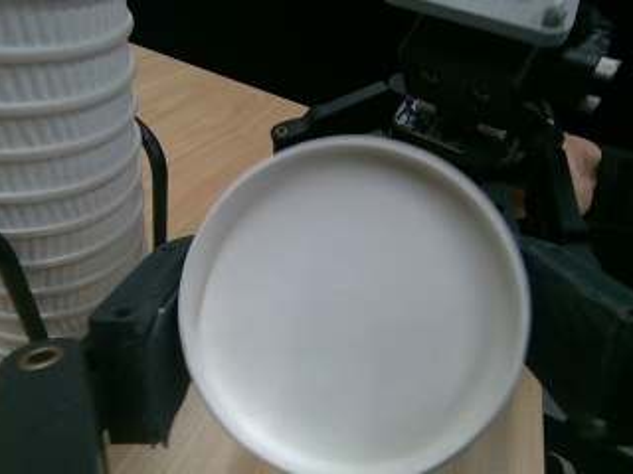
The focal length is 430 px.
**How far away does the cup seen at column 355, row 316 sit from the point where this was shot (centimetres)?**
I'd estimate 7.7 cm.

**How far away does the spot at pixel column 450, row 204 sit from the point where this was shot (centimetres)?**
I'd estimate 7.7 cm.

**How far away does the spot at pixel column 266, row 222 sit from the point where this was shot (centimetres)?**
I'd estimate 7.9 cm.

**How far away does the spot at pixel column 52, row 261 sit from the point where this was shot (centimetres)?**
I'd estimate 15.1 cm.

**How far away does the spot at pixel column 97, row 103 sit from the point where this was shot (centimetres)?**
I'd estimate 13.4 cm.

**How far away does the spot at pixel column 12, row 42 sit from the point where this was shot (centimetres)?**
I'd estimate 10.9 cm.

